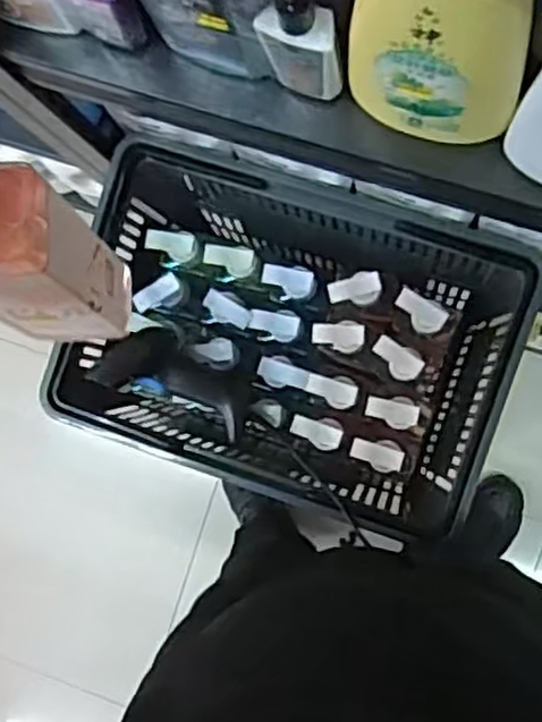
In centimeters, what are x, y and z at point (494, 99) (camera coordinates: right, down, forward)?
(14.5, -16.7, 51.9)

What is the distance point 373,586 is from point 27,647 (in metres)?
1.527

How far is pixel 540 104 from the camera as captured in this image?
1.631 feet

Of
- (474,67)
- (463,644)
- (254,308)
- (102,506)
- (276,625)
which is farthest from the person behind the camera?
(102,506)

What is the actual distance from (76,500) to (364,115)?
1.318 metres

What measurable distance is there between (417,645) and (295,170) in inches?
23.99

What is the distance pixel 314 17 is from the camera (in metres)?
0.514

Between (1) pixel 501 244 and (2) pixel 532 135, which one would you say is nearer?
(2) pixel 532 135

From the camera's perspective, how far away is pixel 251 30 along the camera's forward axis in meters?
0.538

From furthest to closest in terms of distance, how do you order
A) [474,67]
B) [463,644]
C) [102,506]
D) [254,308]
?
[102,506]
[254,308]
[474,67]
[463,644]

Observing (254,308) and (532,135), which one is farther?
(254,308)

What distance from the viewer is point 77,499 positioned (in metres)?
1.724

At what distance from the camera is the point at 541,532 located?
1.384 m

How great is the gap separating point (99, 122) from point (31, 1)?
35.2 centimetres

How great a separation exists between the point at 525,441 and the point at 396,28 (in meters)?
1.088

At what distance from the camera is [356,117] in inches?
24.47

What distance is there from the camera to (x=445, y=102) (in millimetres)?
520

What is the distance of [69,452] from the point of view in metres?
1.697

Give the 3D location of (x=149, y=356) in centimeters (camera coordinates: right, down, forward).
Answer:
(-12.7, -0.2, 81.8)

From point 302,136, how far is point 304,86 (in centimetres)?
6.2

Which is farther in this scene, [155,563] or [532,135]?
[155,563]

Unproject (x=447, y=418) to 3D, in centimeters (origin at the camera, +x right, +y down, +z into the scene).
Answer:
(22.0, 7.5, 96.7)

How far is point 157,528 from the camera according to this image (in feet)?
5.693
